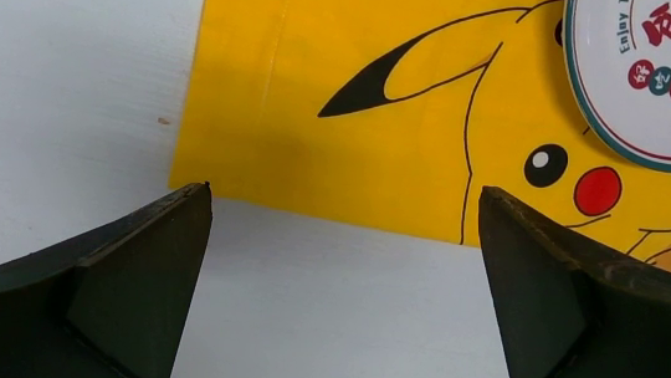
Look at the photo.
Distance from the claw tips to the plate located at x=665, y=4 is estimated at 260 mm.
